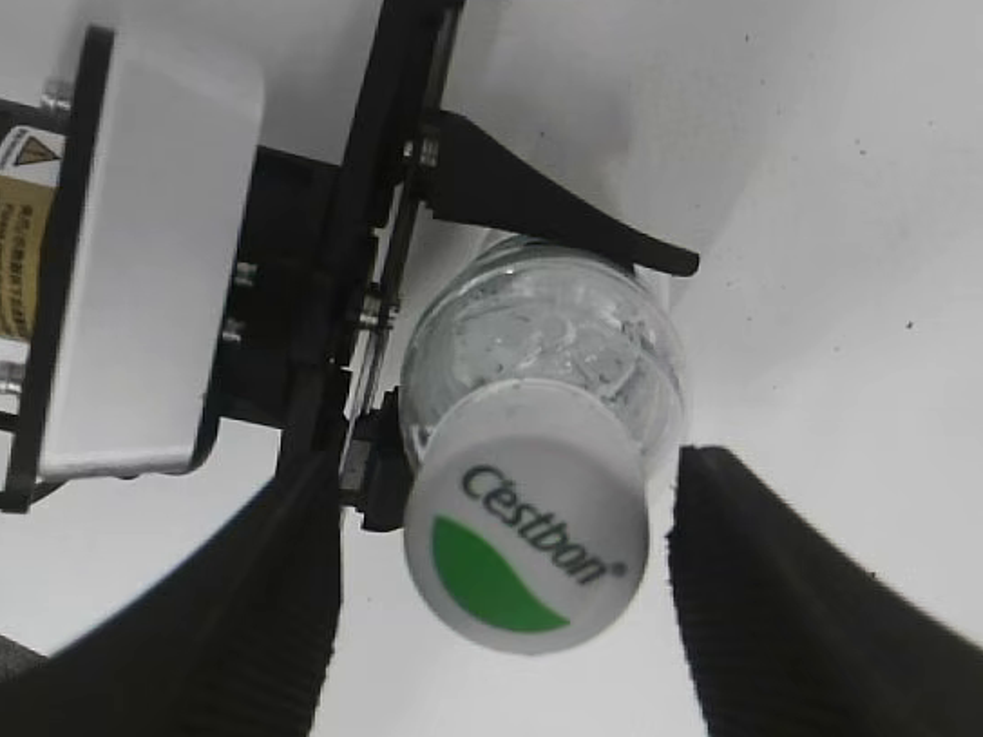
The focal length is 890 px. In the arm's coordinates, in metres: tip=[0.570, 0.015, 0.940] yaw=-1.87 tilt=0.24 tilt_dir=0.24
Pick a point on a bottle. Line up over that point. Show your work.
Bottle: pixel (542, 399)
Spot straight below the gripper: (508, 516)
Error right in the image ≈ 0.004 m
Error up in the image ≈ 0.015 m
Image right, in the arm's axes = (cos(yaw), sin(yaw)) = (cos(-1.87), sin(-1.87)) = (-0.295, -0.956)
Image up, in the arm's axes = (-sin(yaw), cos(yaw)) = (0.956, -0.295)
Move = error right * image right + error up * image up = 0.004 * (-0.295, -0.956) + 0.015 * (0.956, -0.295) = (0.013, -0.008) m
New position = tip + move = (0.570, 0.015) + (0.013, -0.008) = (0.583, 0.007) m
Length of the move = sqrt(0.013^2 + (-0.008)^2) = 0.015 m
Lined up before moving (within 0.02 m)? 0.015 < 0.02, so yes
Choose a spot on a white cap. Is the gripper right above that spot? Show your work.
White cap: pixel (525, 522)
Spot straight below the gripper: (508, 516)
Error right in the image ≈ 0.002 m
Error up in the image ≈ 0.001 m
Image right, in the arm's axes = (cos(yaw), sin(yaw)) = (cos(-1.87), sin(-1.87)) = (-0.295, -0.956)
Image up, in the arm's axes = (-sin(yaw), cos(yaw)) = (0.956, -0.295)
Move = error right * image right + error up * image up = 0.002 * (-0.295, -0.956) + 0.001 * (0.956, -0.295) = (0.000, -0.002) m
New position = tip + move = (0.570, 0.015) + (0.000, -0.002) = (0.570, 0.013) m
Length of the move = sqrt(0.000^2 + (-0.002)^2) = 0.002 m
Lined up (within 0.02 m)? 0.002 < 0.02, so yes
